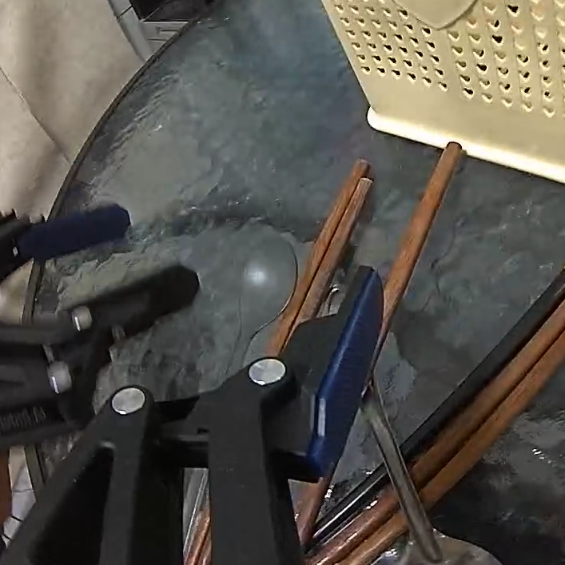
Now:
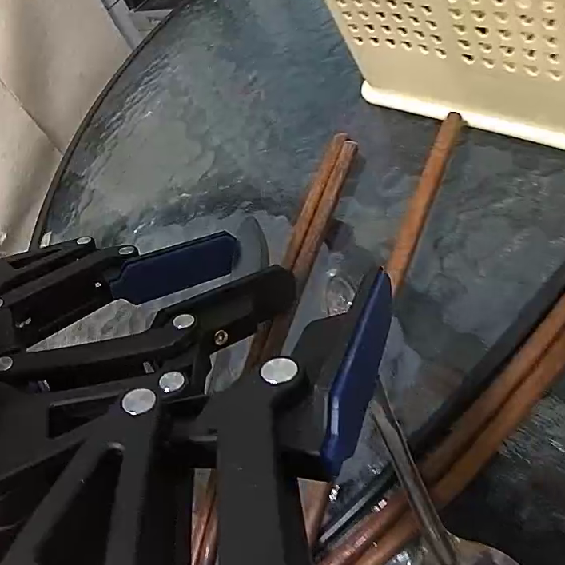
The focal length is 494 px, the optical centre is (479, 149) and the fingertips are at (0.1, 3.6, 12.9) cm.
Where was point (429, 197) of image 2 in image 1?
[428, 220]
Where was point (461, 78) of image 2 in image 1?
[461, 111]
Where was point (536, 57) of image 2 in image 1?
[531, 94]
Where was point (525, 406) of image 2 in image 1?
[510, 417]
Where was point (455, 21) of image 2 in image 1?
[457, 57]
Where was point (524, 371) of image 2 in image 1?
[511, 384]
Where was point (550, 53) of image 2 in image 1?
[544, 91]
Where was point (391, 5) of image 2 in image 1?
[398, 40]
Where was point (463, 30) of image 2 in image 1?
[464, 66]
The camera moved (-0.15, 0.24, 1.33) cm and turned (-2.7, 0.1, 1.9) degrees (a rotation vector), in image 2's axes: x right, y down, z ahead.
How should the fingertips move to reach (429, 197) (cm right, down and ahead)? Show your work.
In image 1: (428, 220)
Lens distortion: small
Corrected for the turn = (428, 220) rotated by (2.7, -0.1, -1.9) degrees = (429, 198)
Parallax in y = 198 − 197 = 1 px, too small to triangulate
Estimated depth ≈ 18.8 cm
Right of the camera = (x − centre x) × depth / focal length = (429 − 479) × 18.8 / 494 = -1.9 cm
Down from the camera = (y − centre y) × depth / focal length = (197 − 149) × 18.8 / 494 = 1.8 cm
From the fingertips = (right, down, depth) − fingertips = (-1.9, 1.8, 18.8) − (0.1, 3.6, 12.9) = (-2.0, -1.8, 5.9) cm
Between the fingers? no
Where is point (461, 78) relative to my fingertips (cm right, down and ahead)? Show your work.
In image 1: (461, 111)
Lens distortion: small
Corrected for the turn = (461, 111) rotated by (2.7, -0.1, -1.9) degrees = (458, 88)
Parallax in y = 88 − 78 = 10 px
Pixels from centre = 88 − 149 = -61 px
Depth = (focal length × move down − pixels from centre × move ahead) / parallax = (494 × 0.24 − (-61) × 1.33) / 10 = (118.56 − (-81.13)) / 10 = 199.69 / 10 = 20.0 cm
Right of the camera = (x − centre x) × depth / focal length = (461 − 479) × 20.0 / 494 = -0.7 cm
Down from the camera = (y − centre y) × depth / focal length = (78 − 149) × 20.0 / 494 = -2.9 cm
From the fingertips = (right, down, depth) − fingertips = (-0.7, -2.9, 20.0) − (0.1, 3.6, 12.9) = (-0.8, -6.5, 7.1) cm
Between the fingers? no
